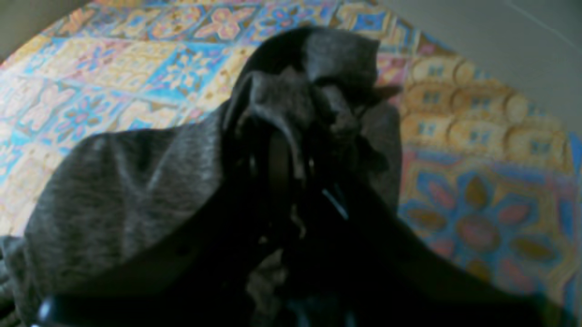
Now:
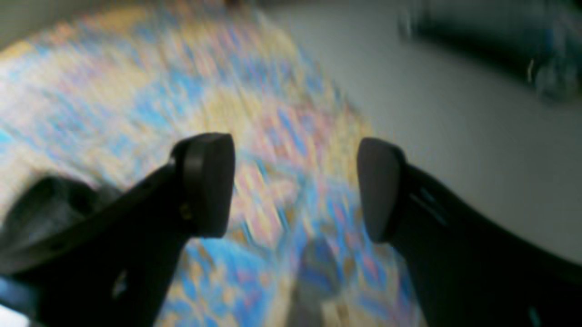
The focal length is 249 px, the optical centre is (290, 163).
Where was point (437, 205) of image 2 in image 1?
on the gripper
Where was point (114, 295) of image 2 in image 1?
on the gripper
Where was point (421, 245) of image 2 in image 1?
on the gripper
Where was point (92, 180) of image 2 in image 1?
hidden
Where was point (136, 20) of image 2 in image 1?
out of view
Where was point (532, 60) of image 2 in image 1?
out of view
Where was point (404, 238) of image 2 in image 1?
on the gripper
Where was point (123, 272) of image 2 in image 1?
on the gripper
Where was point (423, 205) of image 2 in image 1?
on the gripper
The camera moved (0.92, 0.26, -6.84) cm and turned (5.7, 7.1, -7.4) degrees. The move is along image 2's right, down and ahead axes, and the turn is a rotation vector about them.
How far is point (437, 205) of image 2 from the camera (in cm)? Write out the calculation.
Same point in image 1: it moves with the camera, so can't triangulate
Estimated depth ≈ 6.8 cm
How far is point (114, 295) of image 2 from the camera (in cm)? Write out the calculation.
Same point in image 1: it moves with the camera, so can't triangulate
Estimated depth ≈ 5.8 cm
